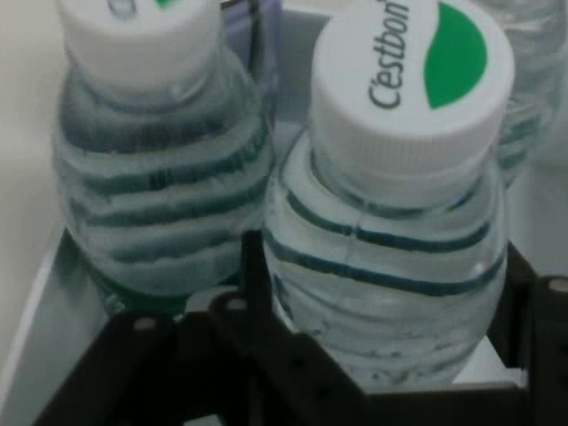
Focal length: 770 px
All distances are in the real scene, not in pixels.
- Distance from the point at 504,308 to the point at 146,295?
- 9.4 centimetres
- Distance from the point at 140,185 to the point at 39,19?
- 22.9 centimetres
- Distance from the point at 77,340 to the point at 522,166?
- 16.1 centimetres
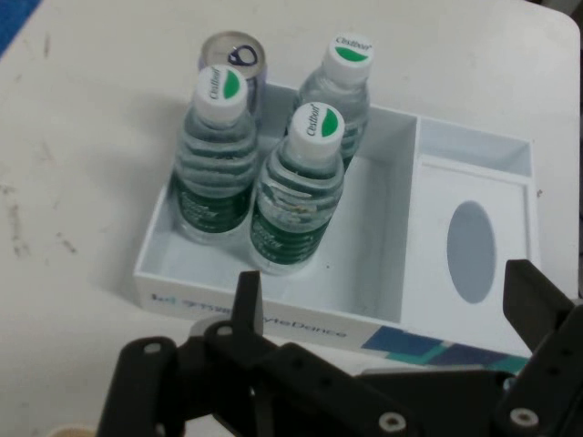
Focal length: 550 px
- Distance from the point at 307,244 to the point at 175,198?
- 11.4 centimetres
- Distance from the point at 425,96 to the point at 419,71?
- 3.4 centimetres
- Distance from the point at 462,45 to the point at 72,328?
- 51.3 centimetres
